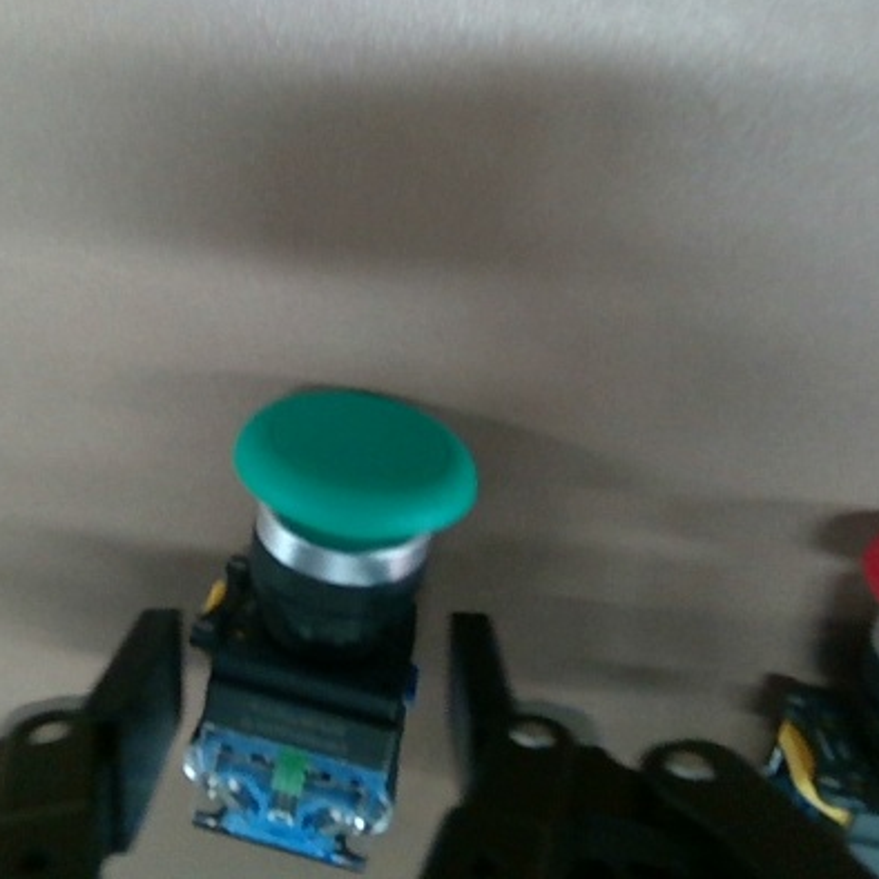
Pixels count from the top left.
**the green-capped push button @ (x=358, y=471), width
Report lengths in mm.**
Around 37 millimeters across.

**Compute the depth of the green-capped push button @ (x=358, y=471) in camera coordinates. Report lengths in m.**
0.132 meters, roughly.

